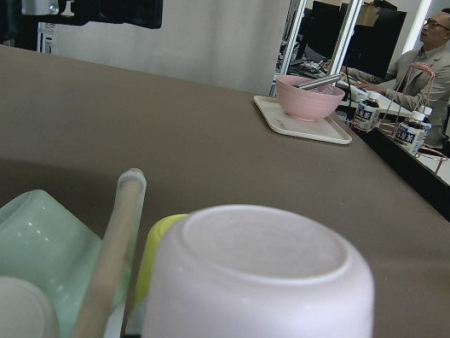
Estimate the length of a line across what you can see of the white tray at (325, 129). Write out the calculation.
True size ≈ 26.3 cm
Edge pixels: (260, 109), (350, 141)
Apparent size = √((350 - 260)² + (141 - 109)²) = 96 px
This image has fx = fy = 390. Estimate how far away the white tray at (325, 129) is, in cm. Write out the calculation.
Distance = focal length · true size / apparent size = 390 · 26.3 / 96 = 106.8 cm
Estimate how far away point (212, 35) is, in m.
1.875
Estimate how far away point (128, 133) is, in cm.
80.3
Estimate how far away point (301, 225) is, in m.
0.101
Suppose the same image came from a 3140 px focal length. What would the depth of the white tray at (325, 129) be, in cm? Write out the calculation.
Distance = focal length · true size / apparent size = 3140 · 26.3 / 96 = 860.2 cm
